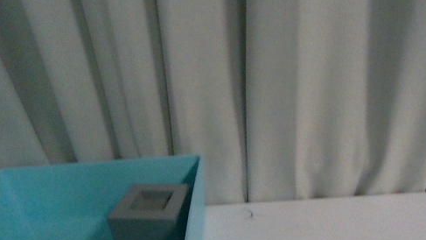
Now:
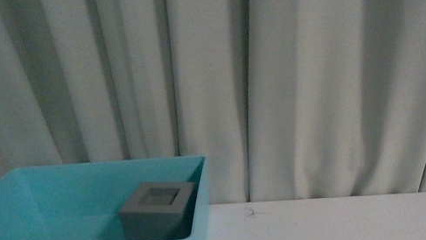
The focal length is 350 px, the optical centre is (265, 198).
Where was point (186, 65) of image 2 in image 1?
[179, 58]
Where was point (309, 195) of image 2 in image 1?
[310, 195]
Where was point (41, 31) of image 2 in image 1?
[19, 21]
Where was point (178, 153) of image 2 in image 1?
[171, 152]
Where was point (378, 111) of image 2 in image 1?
[384, 107]
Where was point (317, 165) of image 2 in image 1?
[320, 163]
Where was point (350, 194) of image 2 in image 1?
[354, 193]
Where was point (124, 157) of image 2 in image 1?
[114, 155]
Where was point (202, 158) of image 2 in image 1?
[197, 157]
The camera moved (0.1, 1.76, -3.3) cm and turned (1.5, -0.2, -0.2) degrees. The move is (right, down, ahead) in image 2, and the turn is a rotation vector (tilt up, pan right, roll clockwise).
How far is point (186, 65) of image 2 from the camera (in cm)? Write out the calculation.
In image 1: (179, 58)
Lens distortion: small
Corrected for the turn = (179, 58) rotated by (-1.5, 0.2, 0.2) degrees = (182, 68)
Disparity in x = 182 - 186 = -4 px, too small to triangulate
Estimated depth ~ 50.0 cm
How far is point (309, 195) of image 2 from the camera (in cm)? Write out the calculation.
In image 1: (310, 195)
Lens distortion: small
Corrected for the turn = (310, 195) rotated by (-1.5, 0.2, 0.2) degrees = (311, 204)
Disparity in y = 204 - 195 = 9 px, too small to triangulate
Estimated depth ~ 67.1 cm
